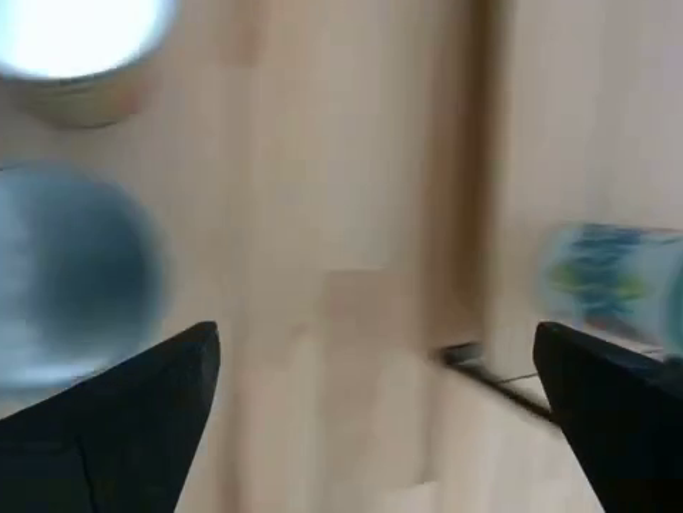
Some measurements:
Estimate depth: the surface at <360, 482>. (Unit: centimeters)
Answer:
29.7 cm.
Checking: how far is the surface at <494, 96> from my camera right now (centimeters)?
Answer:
25.6 cm.
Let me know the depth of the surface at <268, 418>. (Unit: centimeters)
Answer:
26.5 cm.
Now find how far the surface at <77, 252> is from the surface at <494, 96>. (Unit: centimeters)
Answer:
22.1 cm.
